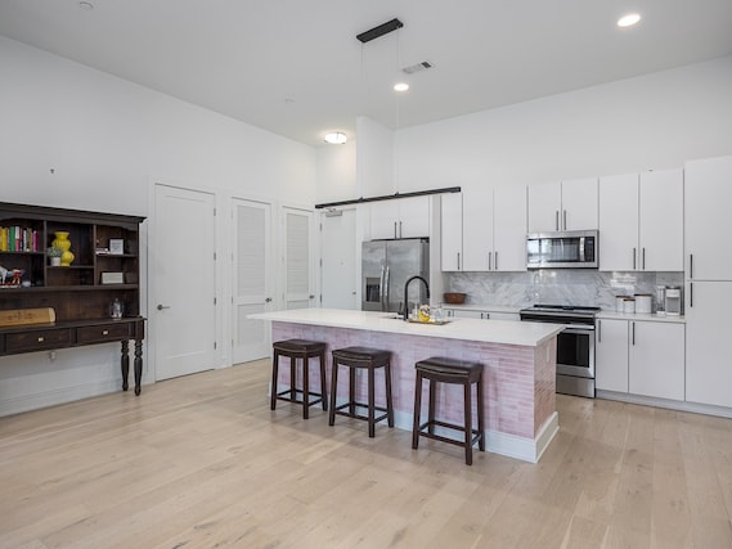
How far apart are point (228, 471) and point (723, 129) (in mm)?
5491

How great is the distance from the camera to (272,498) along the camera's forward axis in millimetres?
2574

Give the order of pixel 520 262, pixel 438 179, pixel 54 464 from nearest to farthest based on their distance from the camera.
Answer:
pixel 54 464 → pixel 520 262 → pixel 438 179

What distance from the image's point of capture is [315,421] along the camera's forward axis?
3.86 m

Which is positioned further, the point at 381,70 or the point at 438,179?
the point at 438,179

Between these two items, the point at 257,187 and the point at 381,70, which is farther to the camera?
the point at 257,187

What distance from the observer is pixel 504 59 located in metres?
4.48

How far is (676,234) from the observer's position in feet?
14.3

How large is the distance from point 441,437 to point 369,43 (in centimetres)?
348

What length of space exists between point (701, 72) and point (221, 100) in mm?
5275

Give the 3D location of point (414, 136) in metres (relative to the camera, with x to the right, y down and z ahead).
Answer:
(0.71, -2.02, 6.53)

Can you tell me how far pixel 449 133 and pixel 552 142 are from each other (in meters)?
1.39

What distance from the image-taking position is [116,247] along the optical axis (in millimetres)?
4637

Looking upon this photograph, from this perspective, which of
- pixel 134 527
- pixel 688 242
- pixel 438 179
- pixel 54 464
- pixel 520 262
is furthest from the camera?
pixel 438 179

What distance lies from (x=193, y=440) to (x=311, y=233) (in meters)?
4.37

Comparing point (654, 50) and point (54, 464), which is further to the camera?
point (654, 50)

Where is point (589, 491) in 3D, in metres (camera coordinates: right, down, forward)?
(1.32, 1.28, 2.65)

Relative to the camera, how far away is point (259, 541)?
216 cm

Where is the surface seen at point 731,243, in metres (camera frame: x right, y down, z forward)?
(3.18, -0.27, 3.93)

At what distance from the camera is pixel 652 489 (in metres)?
2.69

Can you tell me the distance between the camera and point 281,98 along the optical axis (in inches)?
213

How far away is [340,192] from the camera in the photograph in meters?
7.17

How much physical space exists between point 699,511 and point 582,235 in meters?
2.92
